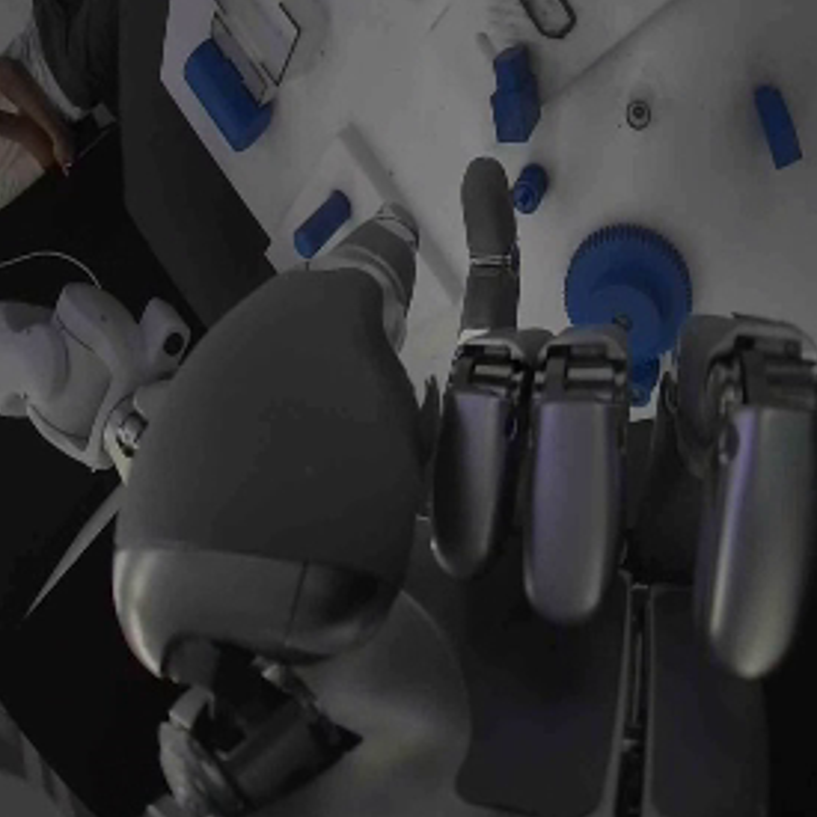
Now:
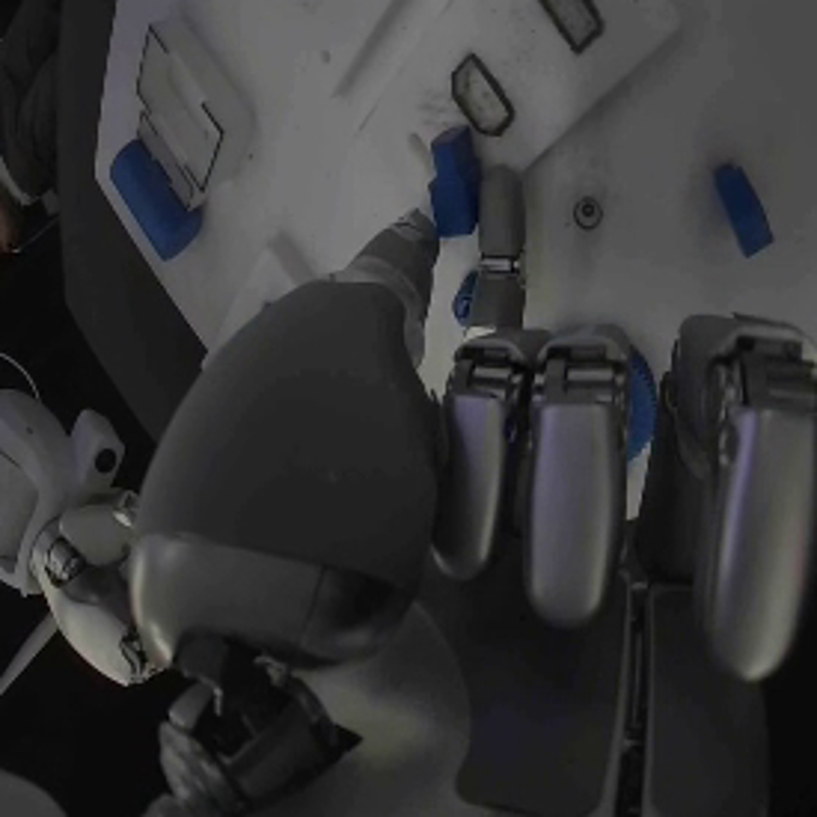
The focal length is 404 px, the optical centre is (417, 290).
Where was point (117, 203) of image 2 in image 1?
[186, 102]
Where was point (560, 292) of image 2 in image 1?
[610, 188]
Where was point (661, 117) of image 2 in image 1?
[709, 34]
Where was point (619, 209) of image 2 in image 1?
[667, 114]
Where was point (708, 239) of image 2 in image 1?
[748, 152]
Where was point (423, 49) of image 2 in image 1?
out of view
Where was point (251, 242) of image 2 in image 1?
[320, 133]
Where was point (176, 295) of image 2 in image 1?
[242, 188]
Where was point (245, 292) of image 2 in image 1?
[314, 180]
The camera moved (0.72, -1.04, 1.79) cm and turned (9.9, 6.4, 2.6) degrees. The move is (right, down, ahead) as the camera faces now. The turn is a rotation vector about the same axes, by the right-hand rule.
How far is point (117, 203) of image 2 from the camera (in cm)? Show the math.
Same point in image 1: (186, 102)
Lens distortion: too large to triangulate
Estimated depth ≈ 27.0 cm
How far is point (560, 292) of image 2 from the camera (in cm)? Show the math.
Same point in image 1: (610, 188)
Lens distortion: too large to triangulate
Estimated depth ≈ 15.2 cm
